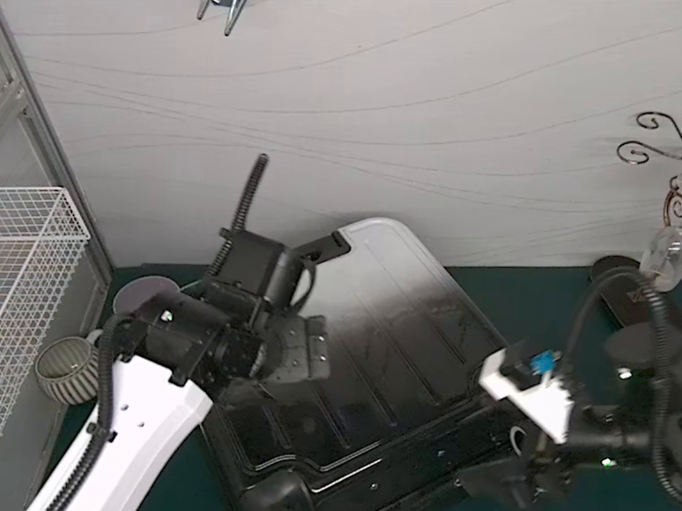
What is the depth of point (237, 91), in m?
0.96
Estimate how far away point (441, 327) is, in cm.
85.7
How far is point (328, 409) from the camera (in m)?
0.77
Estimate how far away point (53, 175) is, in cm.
105.3
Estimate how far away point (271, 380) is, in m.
0.62
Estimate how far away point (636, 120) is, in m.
1.01
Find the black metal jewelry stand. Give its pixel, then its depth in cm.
(624, 291), 118.5 cm
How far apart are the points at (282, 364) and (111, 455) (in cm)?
21.5
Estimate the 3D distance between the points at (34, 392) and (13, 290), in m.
0.40
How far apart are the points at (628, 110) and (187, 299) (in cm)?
81.4
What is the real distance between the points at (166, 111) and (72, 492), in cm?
77.1
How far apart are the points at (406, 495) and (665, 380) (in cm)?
41.4
